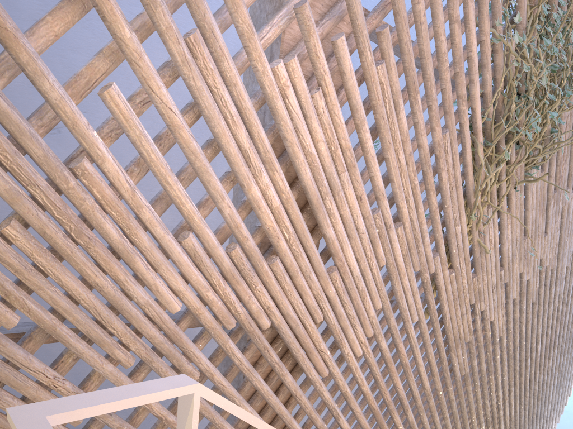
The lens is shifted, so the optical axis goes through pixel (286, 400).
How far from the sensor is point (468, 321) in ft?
7.28

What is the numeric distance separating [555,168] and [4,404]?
101 inches

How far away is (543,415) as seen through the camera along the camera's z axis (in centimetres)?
437

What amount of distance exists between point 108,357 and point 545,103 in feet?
6.32

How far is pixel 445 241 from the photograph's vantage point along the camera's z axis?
6.15 feet

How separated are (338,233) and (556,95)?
1330mm

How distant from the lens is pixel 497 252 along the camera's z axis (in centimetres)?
214

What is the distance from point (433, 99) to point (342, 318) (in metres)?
0.69

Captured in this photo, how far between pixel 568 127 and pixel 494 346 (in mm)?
1101

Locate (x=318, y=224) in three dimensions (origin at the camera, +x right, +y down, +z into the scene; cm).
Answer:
(9, -48, 126)

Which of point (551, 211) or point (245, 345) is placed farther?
point (551, 211)

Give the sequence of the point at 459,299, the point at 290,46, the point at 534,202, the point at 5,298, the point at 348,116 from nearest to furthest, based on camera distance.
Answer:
the point at 5,298, the point at 290,46, the point at 459,299, the point at 534,202, the point at 348,116

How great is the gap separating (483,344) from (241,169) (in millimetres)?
2069

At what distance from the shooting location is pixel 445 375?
2.28m

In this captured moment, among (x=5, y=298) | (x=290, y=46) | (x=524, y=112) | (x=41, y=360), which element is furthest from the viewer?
(x=41, y=360)

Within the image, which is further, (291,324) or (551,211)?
(551,211)

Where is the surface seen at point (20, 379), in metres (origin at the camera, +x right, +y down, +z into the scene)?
(-0.48, -0.04, 0.83)

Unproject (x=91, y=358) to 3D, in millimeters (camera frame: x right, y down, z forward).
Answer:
(-386, -80, 912)

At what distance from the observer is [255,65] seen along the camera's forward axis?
0.93 meters

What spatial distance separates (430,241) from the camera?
1791mm

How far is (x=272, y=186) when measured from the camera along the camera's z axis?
1075mm

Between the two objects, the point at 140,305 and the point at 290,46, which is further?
the point at 290,46

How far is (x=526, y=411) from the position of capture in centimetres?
383
